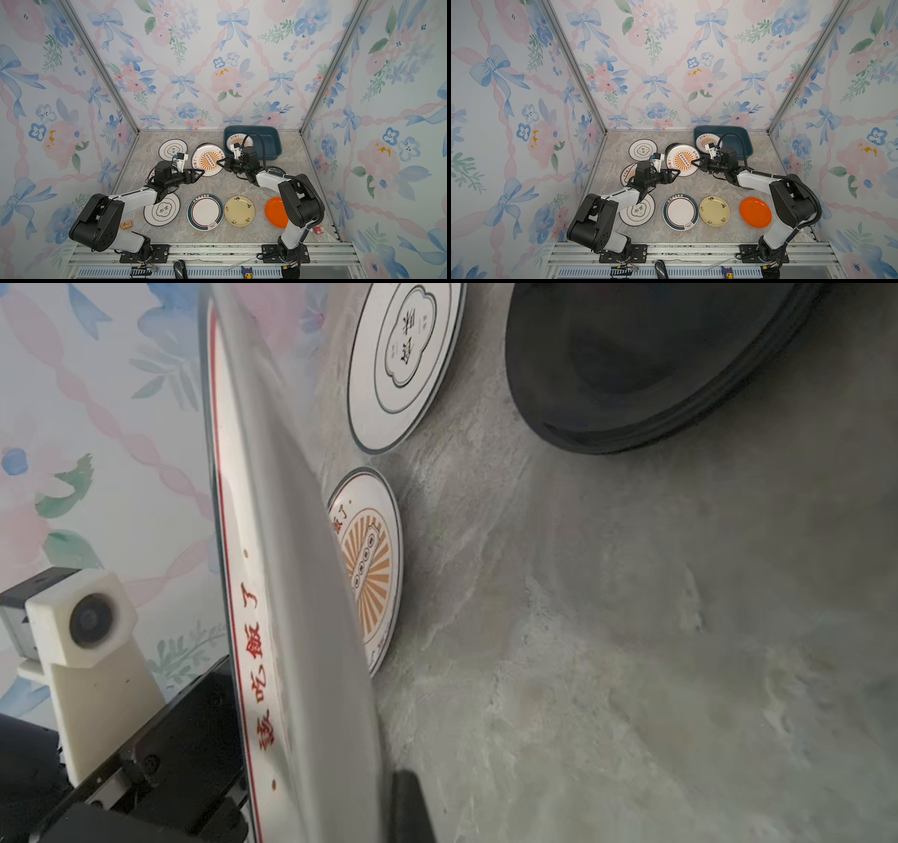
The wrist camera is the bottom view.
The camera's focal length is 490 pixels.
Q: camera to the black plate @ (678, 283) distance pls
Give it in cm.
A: Around 21.6 centimetres
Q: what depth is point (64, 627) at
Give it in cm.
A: Around 16.7 centimetres
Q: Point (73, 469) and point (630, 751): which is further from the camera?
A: Point (73, 469)
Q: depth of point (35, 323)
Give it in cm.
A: Around 47.9 centimetres
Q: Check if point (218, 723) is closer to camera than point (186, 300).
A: Yes
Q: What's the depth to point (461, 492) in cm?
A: Around 32.5 centimetres
